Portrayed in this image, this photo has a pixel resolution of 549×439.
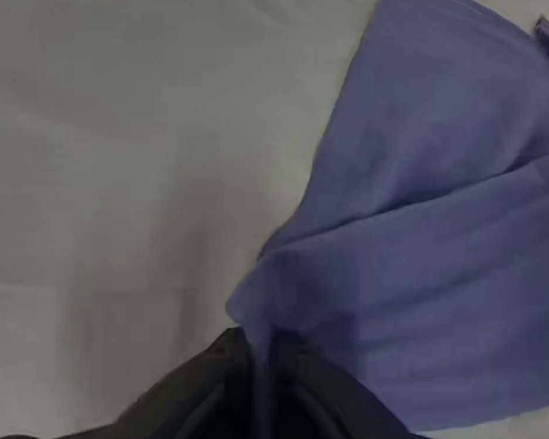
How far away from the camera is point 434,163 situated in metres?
0.192

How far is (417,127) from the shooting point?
0.193 meters

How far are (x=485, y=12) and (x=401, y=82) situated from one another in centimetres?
19.2

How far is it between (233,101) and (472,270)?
17.3cm

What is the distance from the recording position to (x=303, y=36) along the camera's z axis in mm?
203

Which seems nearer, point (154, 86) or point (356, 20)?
point (154, 86)

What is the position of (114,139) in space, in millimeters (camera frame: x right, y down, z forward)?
(-80, -39, 152)

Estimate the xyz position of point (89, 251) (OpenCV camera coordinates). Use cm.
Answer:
(-8.2, 1.5, 13.4)

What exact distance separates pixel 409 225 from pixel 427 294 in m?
0.041

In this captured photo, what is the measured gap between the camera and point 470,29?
0.784 feet

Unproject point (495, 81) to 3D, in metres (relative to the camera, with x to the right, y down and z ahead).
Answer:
(0.180, -0.107, 0.217)

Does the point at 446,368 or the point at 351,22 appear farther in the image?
the point at 351,22

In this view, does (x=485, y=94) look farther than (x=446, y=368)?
Yes

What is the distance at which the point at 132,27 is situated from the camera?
0.190 m

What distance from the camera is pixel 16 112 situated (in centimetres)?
15.2

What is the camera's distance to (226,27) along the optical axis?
0.197 meters

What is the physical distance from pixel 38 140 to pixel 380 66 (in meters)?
0.215

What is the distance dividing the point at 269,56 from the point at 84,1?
167mm

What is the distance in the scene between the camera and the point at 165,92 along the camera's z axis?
16.8 cm

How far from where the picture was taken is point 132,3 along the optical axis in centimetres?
20.2

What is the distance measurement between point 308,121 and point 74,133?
0.126 meters
